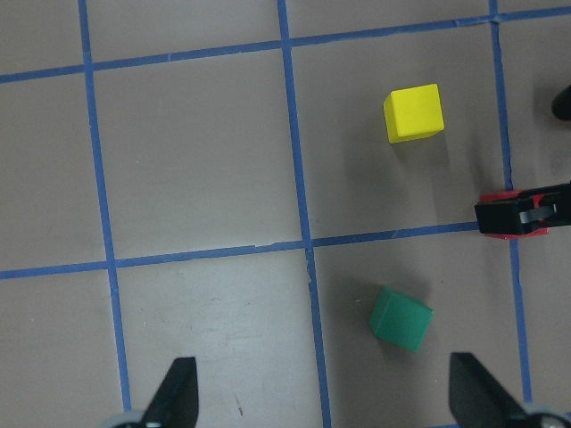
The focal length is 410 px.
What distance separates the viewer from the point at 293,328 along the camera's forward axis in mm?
492

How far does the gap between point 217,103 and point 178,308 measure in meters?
0.247

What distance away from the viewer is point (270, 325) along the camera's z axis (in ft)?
1.616

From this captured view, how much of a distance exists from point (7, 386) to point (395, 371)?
18.58 inches

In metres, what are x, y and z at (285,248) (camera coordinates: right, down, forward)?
(-0.003, 0.039, 0.490)

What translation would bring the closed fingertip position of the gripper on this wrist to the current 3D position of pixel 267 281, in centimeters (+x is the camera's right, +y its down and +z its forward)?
(-3.7, 2.1, 33.1)

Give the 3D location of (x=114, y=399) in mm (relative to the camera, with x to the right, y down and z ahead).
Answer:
(-210, 222, 500)

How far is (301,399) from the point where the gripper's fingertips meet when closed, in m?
0.372

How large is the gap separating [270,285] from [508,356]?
0.957 ft

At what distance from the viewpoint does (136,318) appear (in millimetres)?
497

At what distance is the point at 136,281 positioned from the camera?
0.496 meters

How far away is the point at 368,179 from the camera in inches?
19.11

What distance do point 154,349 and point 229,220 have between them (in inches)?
7.06

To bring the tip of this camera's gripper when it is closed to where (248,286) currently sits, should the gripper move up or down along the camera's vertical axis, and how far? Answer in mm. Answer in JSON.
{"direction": "down", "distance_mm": 27}

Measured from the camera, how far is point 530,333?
1.591 ft

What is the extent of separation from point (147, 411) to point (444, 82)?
1.563 ft

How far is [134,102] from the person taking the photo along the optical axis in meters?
0.490

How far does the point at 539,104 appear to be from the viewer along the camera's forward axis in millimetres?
478

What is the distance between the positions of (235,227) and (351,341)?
19.3 cm

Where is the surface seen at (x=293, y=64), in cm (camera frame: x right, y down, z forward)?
(0.6, -17.7, 48.4)

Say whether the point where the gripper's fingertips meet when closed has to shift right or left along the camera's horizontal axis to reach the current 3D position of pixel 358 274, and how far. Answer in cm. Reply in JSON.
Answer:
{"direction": "right", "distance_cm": 7.1}

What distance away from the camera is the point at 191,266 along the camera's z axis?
0.493 metres
